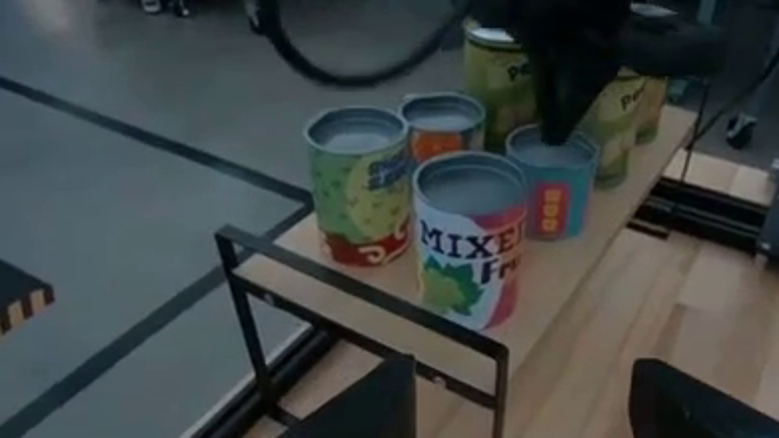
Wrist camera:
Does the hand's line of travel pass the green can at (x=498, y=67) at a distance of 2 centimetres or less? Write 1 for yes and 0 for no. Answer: 0
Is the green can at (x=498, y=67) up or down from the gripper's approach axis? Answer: up
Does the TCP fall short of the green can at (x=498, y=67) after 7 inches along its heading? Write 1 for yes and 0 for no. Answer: 1
